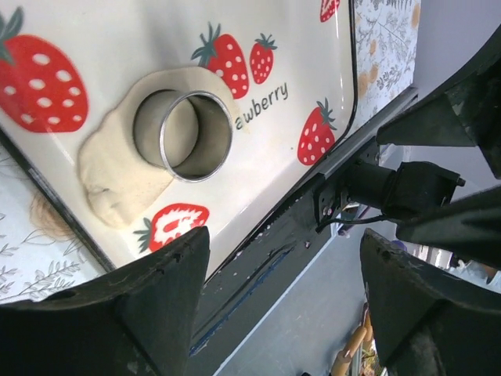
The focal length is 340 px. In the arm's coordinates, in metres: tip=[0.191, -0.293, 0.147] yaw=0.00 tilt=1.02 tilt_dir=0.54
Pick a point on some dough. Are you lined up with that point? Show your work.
Dough: pixel (124, 183)
Spot straight below the gripper: (120, 172)
Offset right in the picture ≈ 0.002 m
Offset up in the picture ≈ -0.008 m
Picture right, in the arm's axes = (cos(yaw), sin(yaw)) = (cos(0.00), sin(0.00)) = (1.000, 0.000)
Picture up, in the arm's axes = (-sin(yaw), cos(yaw)) = (0.000, 1.000)
Move = offset right × picture right + offset up × picture up = 0.002 × (1.000, 0.000) + (-0.008) × (0.000, 1.000) = (0.002, -0.008) m
Goal = tip + move = (0.191, -0.293) + (0.002, -0.008) = (0.193, -0.301) m
Distance to move = √(0.002² + (-0.008)²) = 0.008 m
Lined up (within 0.02 m)? 0.008 < 0.02, so yes
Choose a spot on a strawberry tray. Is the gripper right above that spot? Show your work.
Strawberry tray: pixel (53, 59)
Spot straight below the gripper: (120, 172)
Offset right in the picture ≈ -0.022 m
Offset up in the picture ≈ 0.070 m
Picture right, in the arm's axes = (cos(yaw), sin(yaw)) = (cos(0.00), sin(0.00)) = (1.000, 0.000)
Picture up, in the arm's axes = (-sin(yaw), cos(yaw)) = (0.000, 1.000)
Move = offset right × picture right + offset up × picture up = -0.022 × (1.000, 0.000) + 0.070 × (0.000, 1.000) = (-0.022, 0.070) m
Goal = tip + move = (0.191, -0.293) + (-0.022, 0.070) = (0.169, -0.223) m
Distance to move = √((-0.022)² + 0.070²) = 0.073 m
Lined up (within 0.02 m)? 0.073 ≥ 0.02, so no
